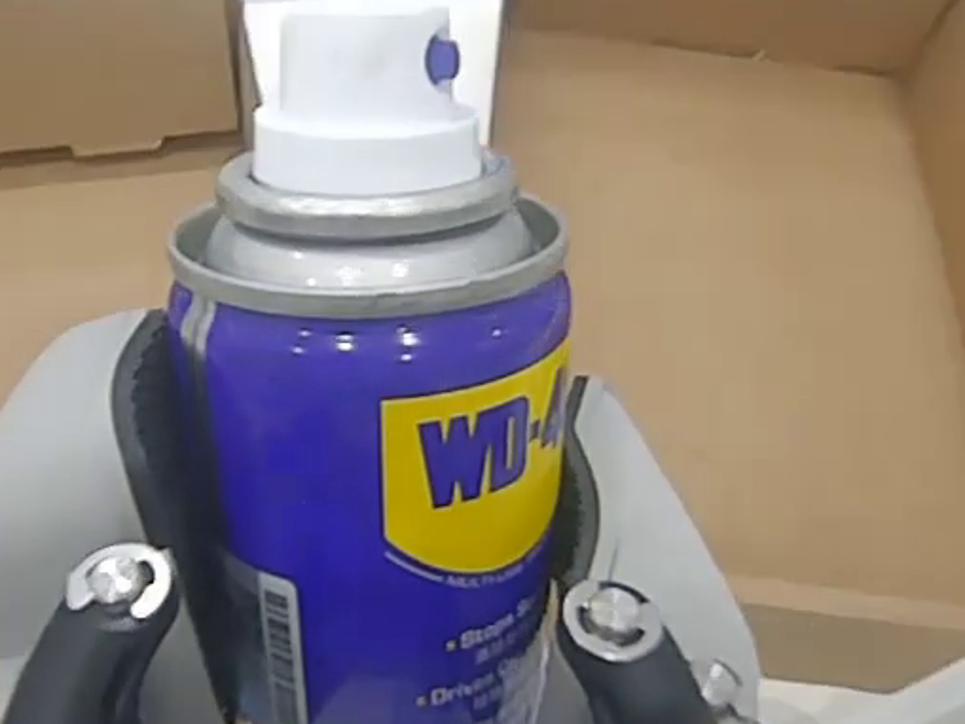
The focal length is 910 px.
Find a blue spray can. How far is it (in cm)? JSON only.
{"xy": [366, 307], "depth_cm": 9.3}
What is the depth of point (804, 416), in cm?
34.5
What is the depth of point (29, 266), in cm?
36.3
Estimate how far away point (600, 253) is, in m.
0.38
